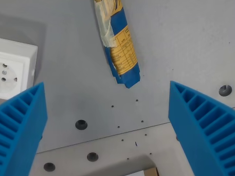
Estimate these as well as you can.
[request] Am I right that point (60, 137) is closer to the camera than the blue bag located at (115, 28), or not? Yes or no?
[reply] no
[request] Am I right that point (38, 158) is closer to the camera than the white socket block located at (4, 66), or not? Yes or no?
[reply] no
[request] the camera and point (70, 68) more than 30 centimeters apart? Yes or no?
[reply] yes
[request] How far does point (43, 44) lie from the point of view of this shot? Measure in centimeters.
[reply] roughly 40.4 centimeters
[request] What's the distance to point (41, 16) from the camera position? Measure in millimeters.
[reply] roughly 388 millimeters
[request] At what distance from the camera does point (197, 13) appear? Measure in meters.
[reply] roughly 0.396 meters
